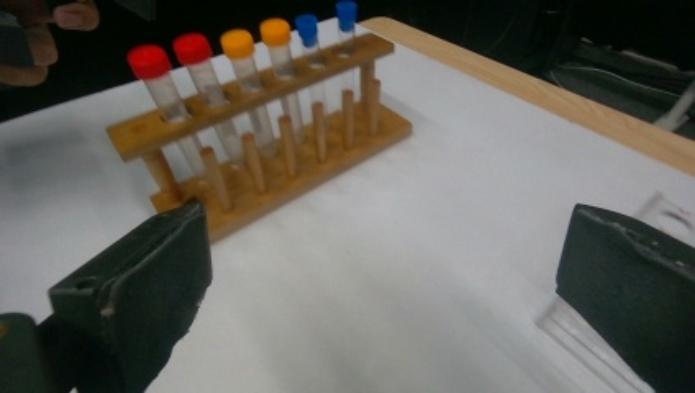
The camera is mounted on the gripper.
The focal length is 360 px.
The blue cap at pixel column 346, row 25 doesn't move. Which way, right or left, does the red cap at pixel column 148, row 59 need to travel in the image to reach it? right
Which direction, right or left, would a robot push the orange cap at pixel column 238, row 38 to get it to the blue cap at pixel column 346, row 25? right
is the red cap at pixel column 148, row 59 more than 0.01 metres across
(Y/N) Y
